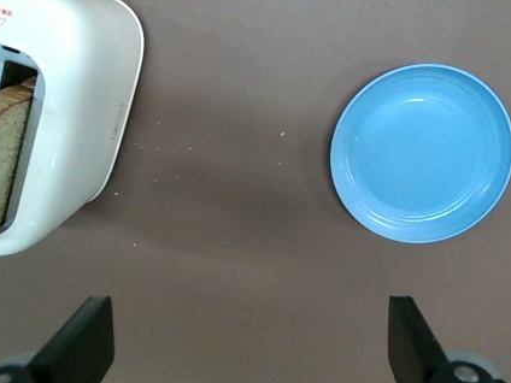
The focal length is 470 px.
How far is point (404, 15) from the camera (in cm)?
49.8
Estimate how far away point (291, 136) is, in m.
0.521
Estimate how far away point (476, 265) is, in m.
0.556
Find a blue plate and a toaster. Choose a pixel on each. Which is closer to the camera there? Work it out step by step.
Blue plate: at (424, 139), depth ~ 51.8 cm
Toaster: at (22, 24), depth ~ 33.3 cm
Depths: 33.3 < 51.8
Closer: toaster
